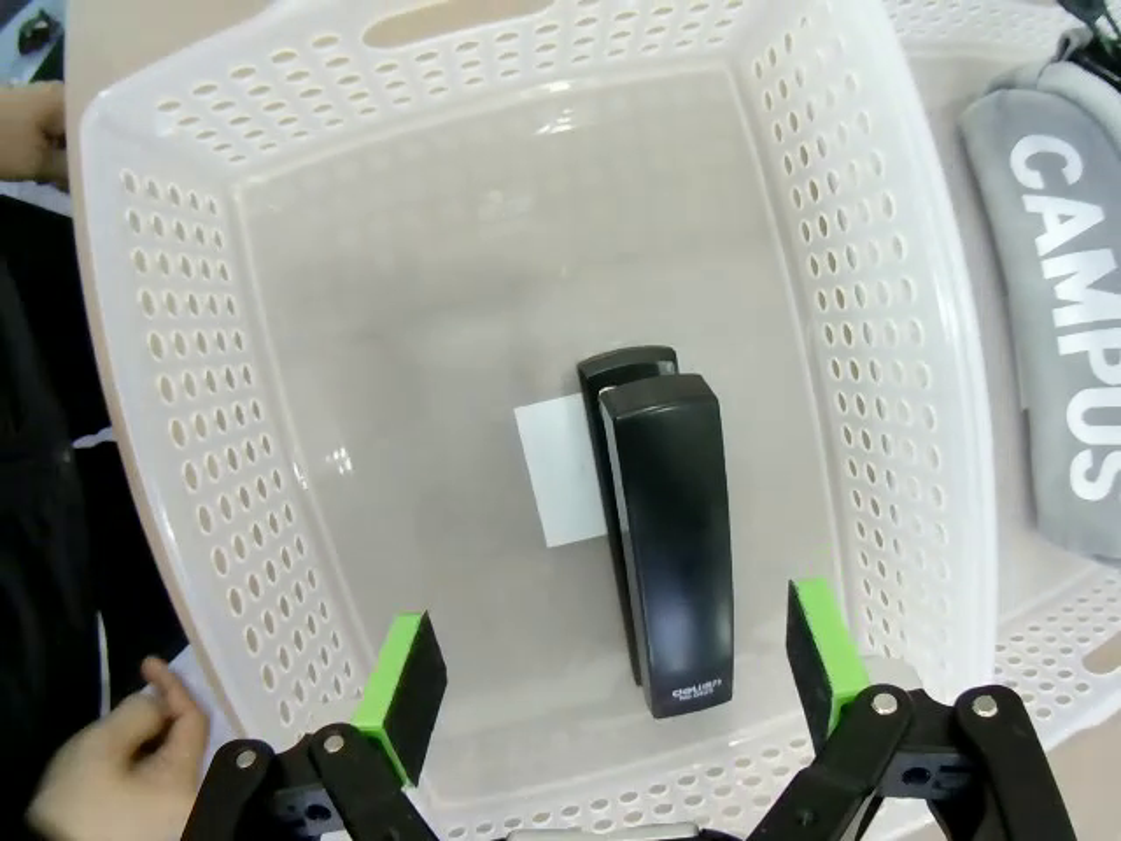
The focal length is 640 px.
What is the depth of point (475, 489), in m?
0.214
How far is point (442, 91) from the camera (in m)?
0.183
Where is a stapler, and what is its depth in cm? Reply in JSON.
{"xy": [655, 528], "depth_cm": 16.3}
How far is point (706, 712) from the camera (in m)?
0.233
